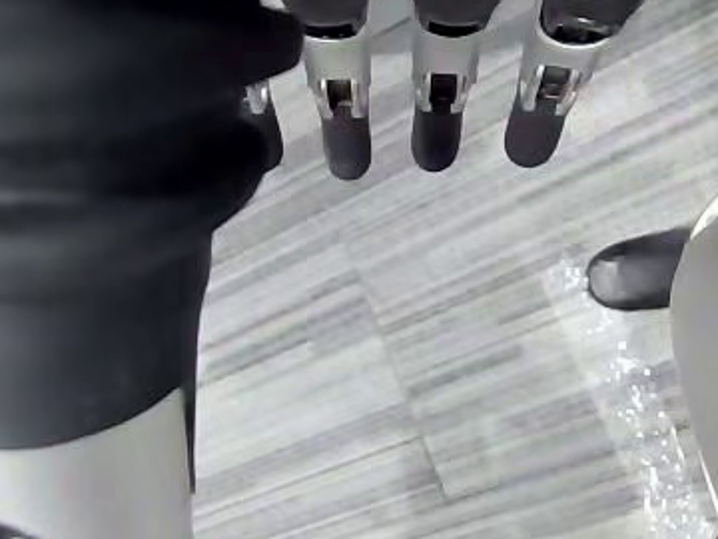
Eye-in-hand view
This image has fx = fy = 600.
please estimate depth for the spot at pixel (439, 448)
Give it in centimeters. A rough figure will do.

60 cm.

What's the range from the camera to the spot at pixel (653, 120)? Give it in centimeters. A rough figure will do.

50 cm.

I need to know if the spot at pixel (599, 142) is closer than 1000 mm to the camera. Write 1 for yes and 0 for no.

1

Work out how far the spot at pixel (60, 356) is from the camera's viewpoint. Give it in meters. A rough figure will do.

0.06 m.

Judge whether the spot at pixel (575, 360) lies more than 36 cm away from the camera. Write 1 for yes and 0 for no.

1

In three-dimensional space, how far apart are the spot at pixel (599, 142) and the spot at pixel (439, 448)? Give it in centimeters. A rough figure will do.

33 cm.

